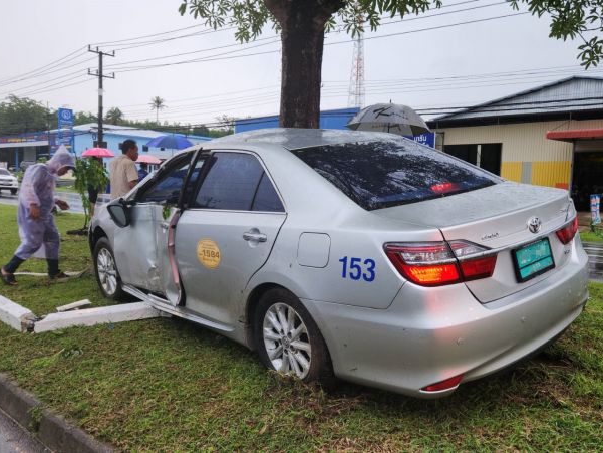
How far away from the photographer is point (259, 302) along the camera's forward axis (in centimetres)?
313

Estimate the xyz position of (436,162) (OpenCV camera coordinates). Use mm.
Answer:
(894, -424, 3443)

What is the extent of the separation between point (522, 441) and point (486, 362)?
388mm

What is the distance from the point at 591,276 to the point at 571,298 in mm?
6286

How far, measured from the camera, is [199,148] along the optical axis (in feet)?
13.2

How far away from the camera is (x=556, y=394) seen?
9.01 ft

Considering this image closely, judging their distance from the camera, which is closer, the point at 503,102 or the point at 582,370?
the point at 582,370

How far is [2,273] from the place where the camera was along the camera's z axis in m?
6.20

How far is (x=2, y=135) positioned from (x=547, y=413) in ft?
293

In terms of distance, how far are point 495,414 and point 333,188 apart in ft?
4.65

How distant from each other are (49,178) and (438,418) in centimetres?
534

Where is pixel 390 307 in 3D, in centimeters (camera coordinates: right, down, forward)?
(41, 37, 238)

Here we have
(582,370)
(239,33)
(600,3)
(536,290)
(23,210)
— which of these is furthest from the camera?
(239,33)

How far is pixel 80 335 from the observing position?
13.8ft

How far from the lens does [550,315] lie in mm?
2619

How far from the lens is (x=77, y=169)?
10.9 m

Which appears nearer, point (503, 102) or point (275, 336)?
point (275, 336)

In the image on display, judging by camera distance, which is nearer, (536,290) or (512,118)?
(536,290)

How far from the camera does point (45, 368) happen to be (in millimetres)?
3628

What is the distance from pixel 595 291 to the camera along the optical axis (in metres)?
5.78

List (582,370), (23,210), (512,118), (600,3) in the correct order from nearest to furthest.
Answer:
(582,370), (600,3), (23,210), (512,118)

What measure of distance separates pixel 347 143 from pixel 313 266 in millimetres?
1129

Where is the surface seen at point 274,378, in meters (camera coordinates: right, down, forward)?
(-0.16, 0.89, 3.12)
